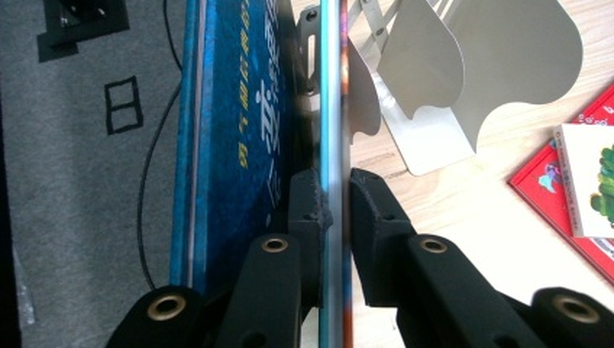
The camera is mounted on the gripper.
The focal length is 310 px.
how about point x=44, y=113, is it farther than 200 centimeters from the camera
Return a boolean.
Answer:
False
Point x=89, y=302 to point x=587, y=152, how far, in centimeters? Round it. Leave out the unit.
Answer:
119
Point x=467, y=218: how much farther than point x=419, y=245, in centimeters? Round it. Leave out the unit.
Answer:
28
